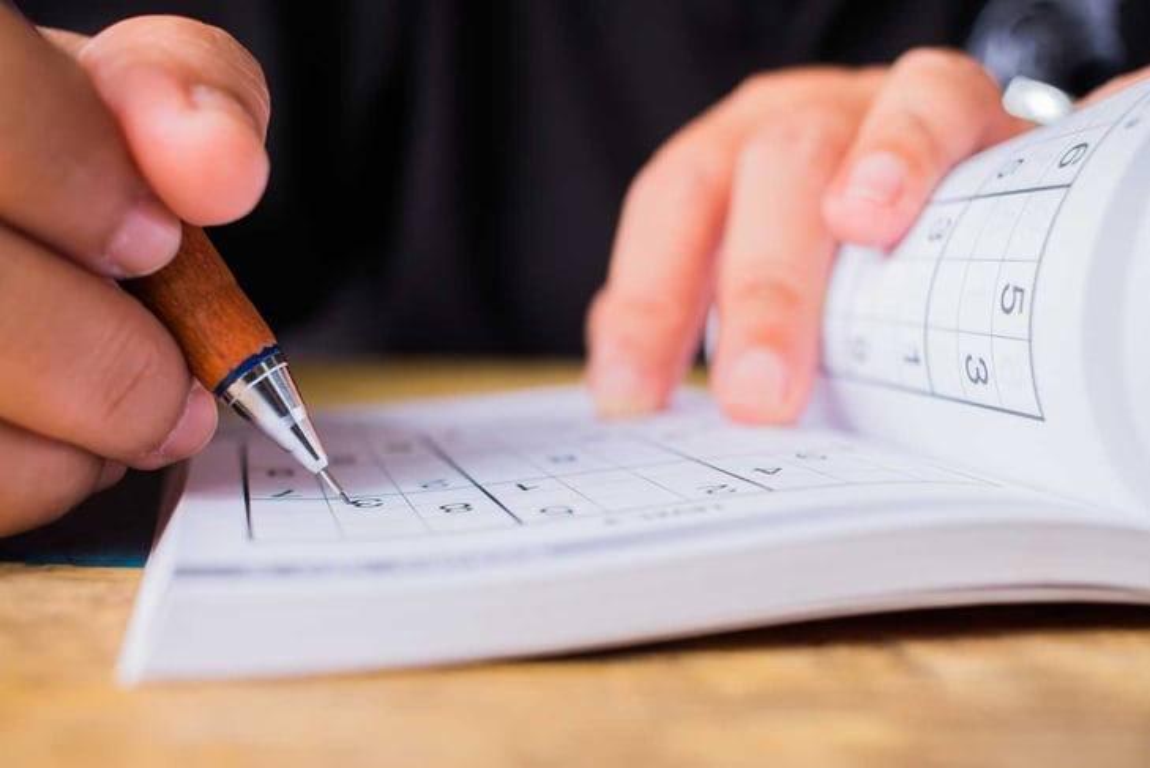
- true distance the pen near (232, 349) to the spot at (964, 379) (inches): 4.2
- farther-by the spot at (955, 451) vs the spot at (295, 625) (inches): 2.4
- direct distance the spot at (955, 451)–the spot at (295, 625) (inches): 4.3
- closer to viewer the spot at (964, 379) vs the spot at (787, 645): spot at (787, 645)
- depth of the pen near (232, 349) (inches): 9.7
